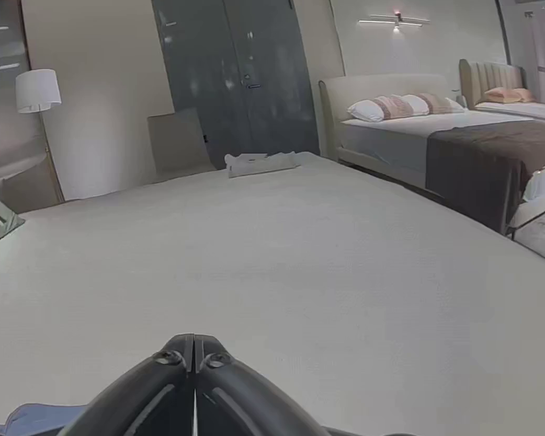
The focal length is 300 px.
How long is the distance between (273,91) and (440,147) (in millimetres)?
1820

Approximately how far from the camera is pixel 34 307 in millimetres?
441

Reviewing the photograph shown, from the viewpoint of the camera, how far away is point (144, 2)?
2.206 metres

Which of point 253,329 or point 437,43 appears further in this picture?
point 437,43

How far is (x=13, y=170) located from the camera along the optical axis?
1695mm

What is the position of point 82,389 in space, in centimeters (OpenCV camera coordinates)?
(-22.7, 22.5, 28.3)

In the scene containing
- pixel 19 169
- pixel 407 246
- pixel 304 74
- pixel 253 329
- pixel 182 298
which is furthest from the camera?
pixel 304 74

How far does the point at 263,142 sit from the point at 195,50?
3.835 ft

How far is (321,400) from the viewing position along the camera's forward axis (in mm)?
279

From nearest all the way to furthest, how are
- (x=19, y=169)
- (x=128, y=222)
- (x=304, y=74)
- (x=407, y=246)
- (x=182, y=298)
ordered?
(x=182, y=298) → (x=407, y=246) → (x=128, y=222) → (x=19, y=169) → (x=304, y=74)

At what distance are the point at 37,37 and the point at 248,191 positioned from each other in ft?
9.731

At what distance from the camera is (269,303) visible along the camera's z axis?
1.460 ft

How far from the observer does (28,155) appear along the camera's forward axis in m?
1.945

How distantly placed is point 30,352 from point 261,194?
766 mm

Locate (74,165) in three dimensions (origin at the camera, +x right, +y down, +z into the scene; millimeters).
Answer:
(-1964, -527, 2479)

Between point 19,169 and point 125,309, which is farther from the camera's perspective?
point 19,169

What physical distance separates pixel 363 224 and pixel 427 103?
2.852 m

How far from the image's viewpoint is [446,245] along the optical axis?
1.752ft

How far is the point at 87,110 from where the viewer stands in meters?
2.371

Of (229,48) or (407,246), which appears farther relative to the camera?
(229,48)

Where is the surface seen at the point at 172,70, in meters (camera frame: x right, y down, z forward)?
(-0.916, -1.445, 2.532)

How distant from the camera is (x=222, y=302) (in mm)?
455

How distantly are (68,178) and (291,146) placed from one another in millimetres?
2381
